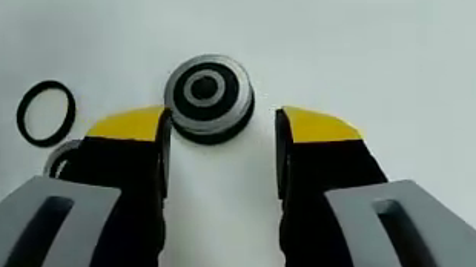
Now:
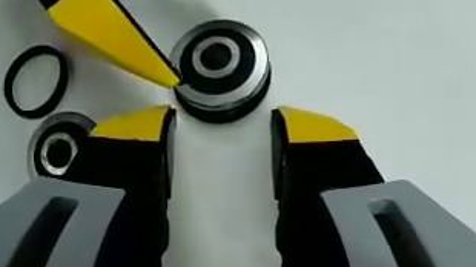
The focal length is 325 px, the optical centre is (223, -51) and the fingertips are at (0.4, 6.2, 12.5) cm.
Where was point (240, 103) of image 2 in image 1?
[227, 127]
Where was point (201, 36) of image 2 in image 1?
[192, 69]
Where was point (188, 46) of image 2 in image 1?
[179, 79]
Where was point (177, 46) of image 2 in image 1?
[170, 80]
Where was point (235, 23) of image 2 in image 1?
[222, 57]
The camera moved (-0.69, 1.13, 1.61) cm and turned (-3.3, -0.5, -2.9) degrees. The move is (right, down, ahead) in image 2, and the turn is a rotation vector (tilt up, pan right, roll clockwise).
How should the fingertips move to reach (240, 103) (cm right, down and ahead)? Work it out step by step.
Same point in image 1: (227, 127)
Lens distortion: too large to triangulate
Depth by eye ≈ 11.4 cm
Right of the camera ≈ 0.6 cm
Down from the camera ≈ 5.9 cm
Offset = (right, down, depth) − fingertips = (0.6, 5.9, 11.4) − (0.4, 6.2, 12.5) = (0.2, -0.3, -1.1) cm
Between the fingers? yes
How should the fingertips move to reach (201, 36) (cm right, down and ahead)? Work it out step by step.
Same point in image 1: (192, 69)
Lens distortion: too large to triangulate
Depth by eye ≈ 13.5 cm
Right of the camera = (x − centre x) × depth ÷ focal length = (201 − 223) × 13.5 ÷ 325 = -0.9 cm
Down from the camera = (y − centre y) × depth ÷ focal length = (36 − (-51)) × 13.5 ÷ 325 = 3.6 cm
Offset = (right, down, depth) − fingertips = (-0.9, 3.6, 13.5) − (0.4, 6.2, 12.5) = (-1.3, -2.6, 1.0) cm
Between the fingers? no
